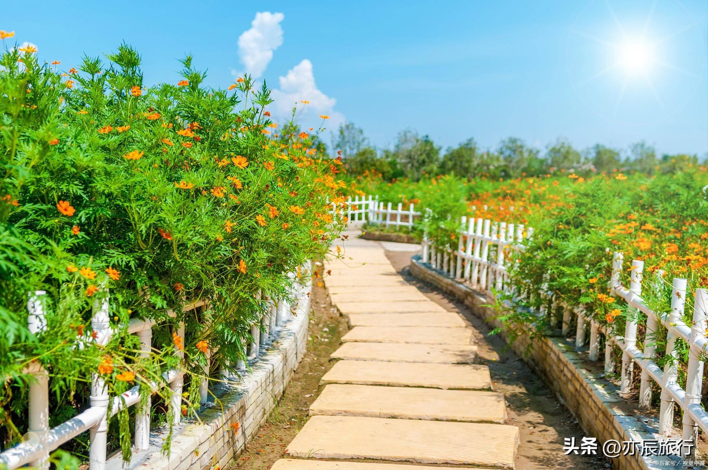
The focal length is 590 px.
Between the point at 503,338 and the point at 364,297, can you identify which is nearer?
the point at 503,338

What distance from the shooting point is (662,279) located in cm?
346

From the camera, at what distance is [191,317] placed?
9.86ft

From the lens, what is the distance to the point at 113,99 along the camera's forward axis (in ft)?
11.0

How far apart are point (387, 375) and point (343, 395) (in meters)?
0.57

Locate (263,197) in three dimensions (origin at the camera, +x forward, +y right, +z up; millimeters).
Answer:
(3018, -461, 189)

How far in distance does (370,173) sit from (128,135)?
71.6 ft

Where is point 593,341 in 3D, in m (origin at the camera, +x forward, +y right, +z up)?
(4.54, 1.83, -0.81)

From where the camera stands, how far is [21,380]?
1.77m

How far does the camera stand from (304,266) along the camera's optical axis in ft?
17.0

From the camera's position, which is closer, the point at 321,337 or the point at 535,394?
the point at 535,394

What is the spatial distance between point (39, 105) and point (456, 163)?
101 ft

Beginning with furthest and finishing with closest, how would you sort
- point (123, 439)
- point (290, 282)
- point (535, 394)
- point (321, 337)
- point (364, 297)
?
point (364, 297), point (321, 337), point (535, 394), point (290, 282), point (123, 439)

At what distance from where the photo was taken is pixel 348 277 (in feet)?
30.4

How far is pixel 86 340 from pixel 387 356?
3.58 meters

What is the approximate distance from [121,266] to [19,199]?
415 millimetres

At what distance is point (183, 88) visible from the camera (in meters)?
3.39

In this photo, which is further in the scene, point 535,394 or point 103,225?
point 535,394

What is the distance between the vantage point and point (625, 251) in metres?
4.54

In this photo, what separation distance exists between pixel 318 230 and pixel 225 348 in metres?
1.08

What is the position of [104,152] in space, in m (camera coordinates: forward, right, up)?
(2.45, -1.03, 0.34)

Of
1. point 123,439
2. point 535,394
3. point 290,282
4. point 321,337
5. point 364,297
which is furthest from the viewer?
point 364,297

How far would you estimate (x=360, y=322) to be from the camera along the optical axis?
258 inches
